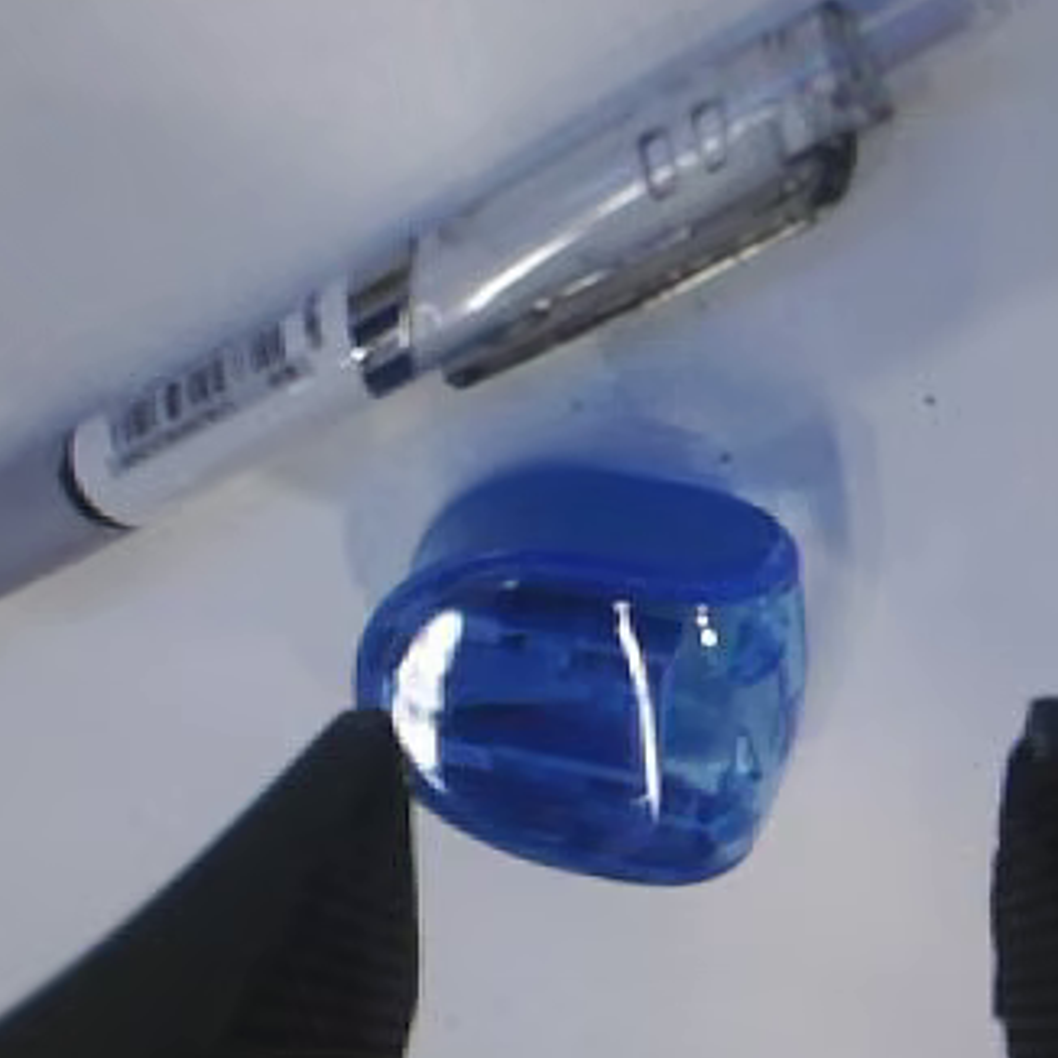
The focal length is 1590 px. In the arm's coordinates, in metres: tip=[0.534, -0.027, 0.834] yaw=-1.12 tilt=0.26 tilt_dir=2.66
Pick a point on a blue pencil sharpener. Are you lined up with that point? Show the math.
Blue pencil sharpener: pixel (582, 663)
Where the gripper would land: (742, 562)
Gap right in the image ≈ -0.014 m
Gap up in the image ≈ -0.010 m
Image right, in the arm's axes = (cos(yaw), sin(yaw)) = (cos(-1.12), sin(-1.12)) = (0.436, -0.900)
Image up, in the arm's axes = (-sin(yaw), cos(yaw)) = (0.900, 0.436)
Move = gap right × image right + gap up × image up = -0.014 × (0.436, -0.900) + (-0.010) × (0.900, 0.436) = (-0.015, 0.008) m
Target = tip + move = (0.534, -0.027) + (-0.015, 0.008) = (0.519, -0.019) m
Length of the move = √((-0.015)² + 0.008²) = 0.017 m
Lined up (within 0.02 m)? 0.017 < 0.02, so yes
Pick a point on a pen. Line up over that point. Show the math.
Pen: pixel (735, 150)
Where the gripper would land: (742, 562)
Gap right in the image ≈ -0.003 m
Gap up in the image ≈ 0.035 m
Image right, in the arm's axes = (cos(yaw), sin(yaw)) = (cos(-1.12), sin(-1.12)) = (0.436, -0.900)
Image up, in the arm's axes = (-sin(yaw), cos(yaw)) = (0.900, 0.436)
Move = gap right × image right + gap up × image up = -0.003 × (0.436, -0.900) + 0.035 × (0.900, 0.436) = (0.030, 0.018) m
Target = tip + move = (0.534, -0.027) + (0.030, 0.018) = (0.564, -0.009) m
Length of the move = √(0.030² + 0.018²) = 0.035 m
Lined up before the move (within 0.02 m)? 0.035 ≥ 0.02, so no
